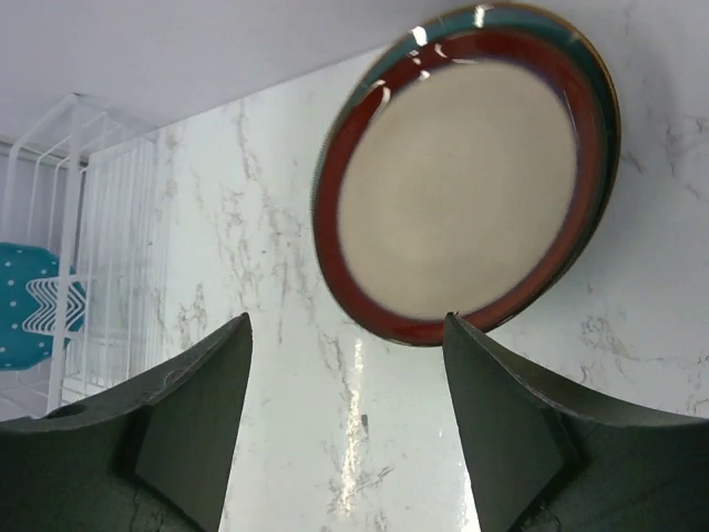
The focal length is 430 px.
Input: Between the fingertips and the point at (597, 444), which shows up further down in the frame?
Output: the point at (597, 444)
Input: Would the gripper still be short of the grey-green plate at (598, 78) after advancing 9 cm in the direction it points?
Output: yes
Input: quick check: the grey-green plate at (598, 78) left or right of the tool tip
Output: right
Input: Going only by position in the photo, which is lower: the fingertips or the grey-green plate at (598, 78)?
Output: the fingertips
